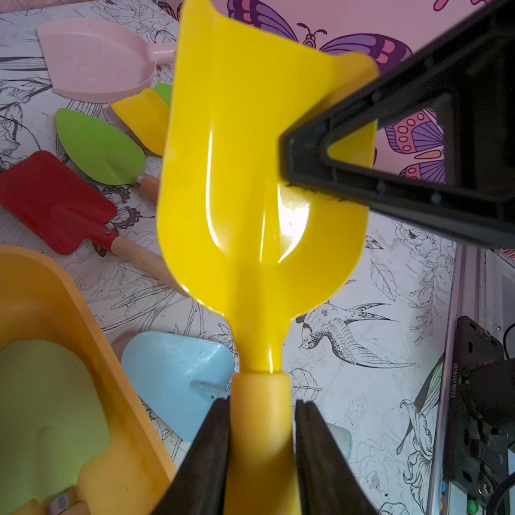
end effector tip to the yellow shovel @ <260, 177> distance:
7.3 centimeters
